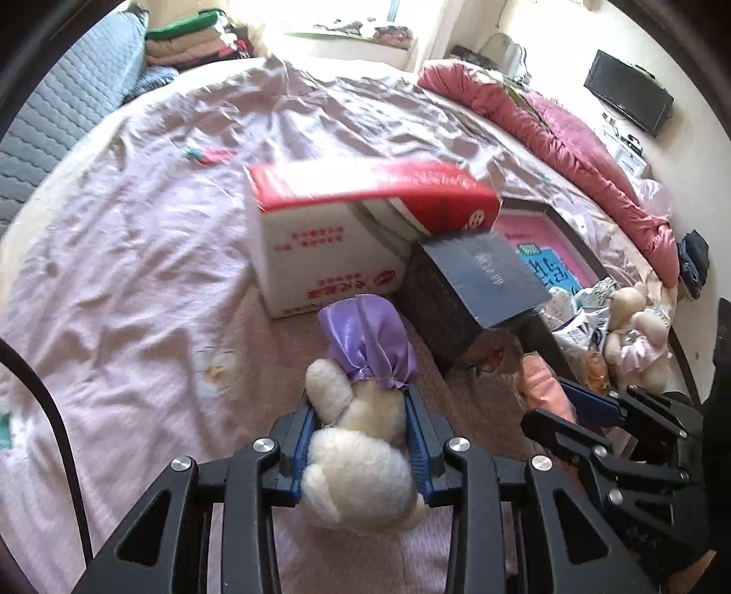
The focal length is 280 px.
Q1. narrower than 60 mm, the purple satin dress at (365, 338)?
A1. yes

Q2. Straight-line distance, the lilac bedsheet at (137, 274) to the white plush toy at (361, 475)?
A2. 214 mm

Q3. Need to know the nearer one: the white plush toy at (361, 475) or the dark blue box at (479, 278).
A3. the white plush toy

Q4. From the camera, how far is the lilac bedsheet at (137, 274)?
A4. 166 mm

